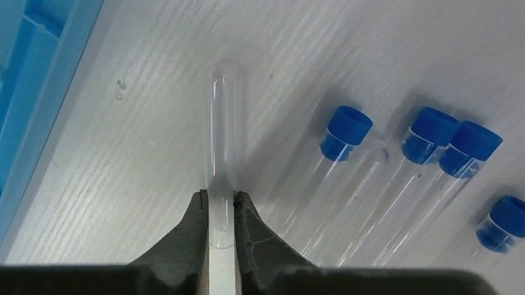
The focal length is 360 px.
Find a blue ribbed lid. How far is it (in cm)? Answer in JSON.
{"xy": [473, 139], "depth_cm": 11.6}
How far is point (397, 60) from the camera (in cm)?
11.8
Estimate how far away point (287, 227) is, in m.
0.16
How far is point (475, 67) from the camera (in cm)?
11.5
